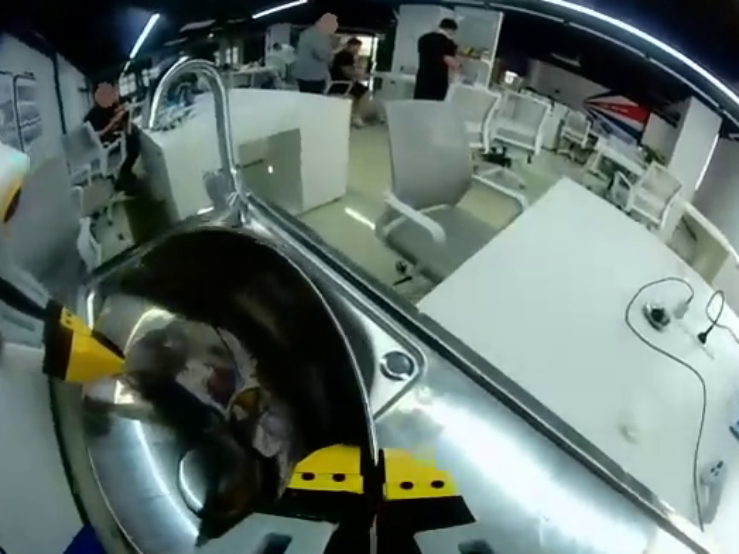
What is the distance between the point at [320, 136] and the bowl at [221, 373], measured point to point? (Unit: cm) 181.2 cm
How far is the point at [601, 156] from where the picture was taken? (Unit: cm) 252.1 cm
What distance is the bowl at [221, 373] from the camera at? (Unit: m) 0.160 m
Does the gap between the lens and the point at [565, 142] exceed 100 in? Yes
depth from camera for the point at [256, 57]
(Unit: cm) 419.7 cm
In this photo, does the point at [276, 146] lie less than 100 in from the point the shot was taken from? Yes
